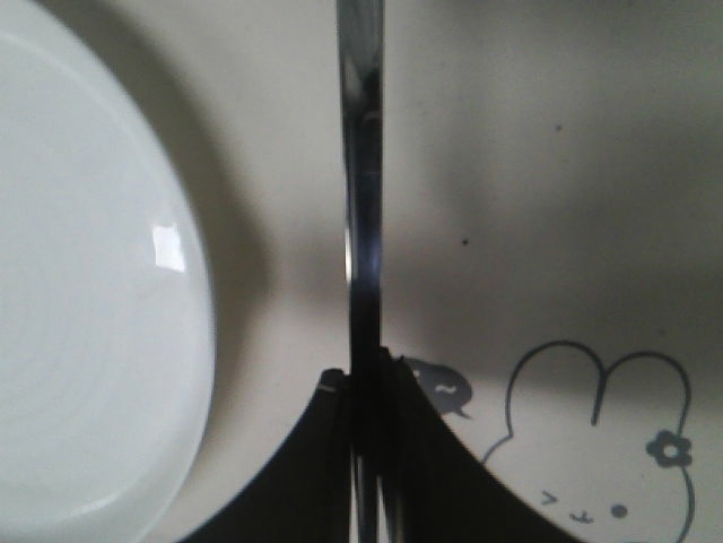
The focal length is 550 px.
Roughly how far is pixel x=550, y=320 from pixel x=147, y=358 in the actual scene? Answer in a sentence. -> Between pixel x=550, y=320 and pixel x=147, y=358, the distance is 11.7 cm.
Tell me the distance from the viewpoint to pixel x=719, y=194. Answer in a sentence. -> Along the camera's viewing axis, pixel x=719, y=194 is 14.1 cm out.
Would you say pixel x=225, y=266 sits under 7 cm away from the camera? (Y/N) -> N.
